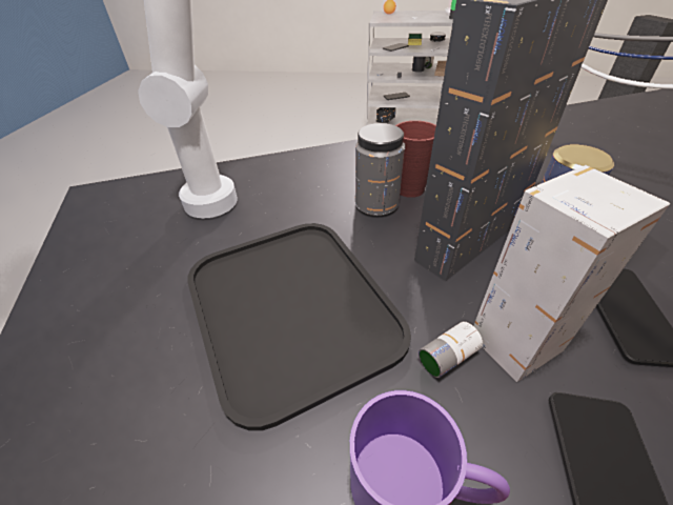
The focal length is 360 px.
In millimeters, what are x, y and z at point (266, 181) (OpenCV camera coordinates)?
(-132, -134, 678)

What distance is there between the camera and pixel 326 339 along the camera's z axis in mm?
414

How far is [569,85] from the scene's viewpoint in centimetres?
41.8

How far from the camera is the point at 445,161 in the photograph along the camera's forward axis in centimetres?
38.9

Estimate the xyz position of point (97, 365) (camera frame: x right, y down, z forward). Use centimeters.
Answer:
(-26.8, 12.6, 40.2)

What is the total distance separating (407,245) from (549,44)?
0.937 ft

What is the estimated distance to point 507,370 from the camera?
37.9 centimetres

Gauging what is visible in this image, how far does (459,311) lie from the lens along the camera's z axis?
1.447ft

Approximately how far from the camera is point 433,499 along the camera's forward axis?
29.6 centimetres

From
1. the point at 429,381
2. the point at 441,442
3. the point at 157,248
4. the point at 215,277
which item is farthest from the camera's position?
the point at 157,248

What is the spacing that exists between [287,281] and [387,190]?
208 mm

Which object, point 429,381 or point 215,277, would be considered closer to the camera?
point 429,381

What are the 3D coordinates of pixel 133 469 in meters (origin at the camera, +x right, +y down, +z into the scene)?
(-0.183, 0.195, 0.323)

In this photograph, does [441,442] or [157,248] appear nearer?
[441,442]

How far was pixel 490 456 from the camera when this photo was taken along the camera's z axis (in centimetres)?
32.2

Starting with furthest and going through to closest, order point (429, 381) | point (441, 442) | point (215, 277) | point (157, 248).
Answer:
1. point (157, 248)
2. point (215, 277)
3. point (429, 381)
4. point (441, 442)

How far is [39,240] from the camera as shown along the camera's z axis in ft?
5.542

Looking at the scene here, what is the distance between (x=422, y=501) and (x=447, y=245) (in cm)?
26.9

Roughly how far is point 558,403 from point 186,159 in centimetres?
56.0

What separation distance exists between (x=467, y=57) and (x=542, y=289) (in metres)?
0.212

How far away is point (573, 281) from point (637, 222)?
57mm

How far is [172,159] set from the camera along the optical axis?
2.240 metres

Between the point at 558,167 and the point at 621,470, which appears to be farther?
the point at 558,167
